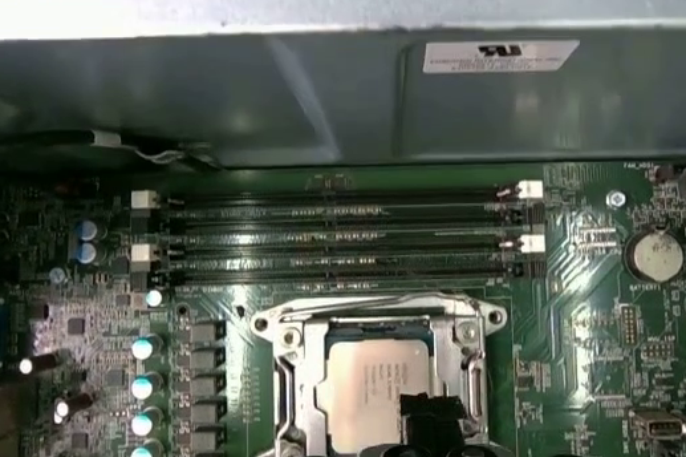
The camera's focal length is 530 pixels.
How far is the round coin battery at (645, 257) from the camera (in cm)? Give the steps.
True span ~ 2.3 cm
Opposite edges: (625, 257), (684, 257)
Span in pixels = 684 - 625 = 59 px
Distance = focal length * true span / span in pixels = 530 * 2.3 / 59 = 20.7 cm
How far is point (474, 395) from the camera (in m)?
0.203
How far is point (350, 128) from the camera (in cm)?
16.1
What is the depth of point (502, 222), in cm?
21.0
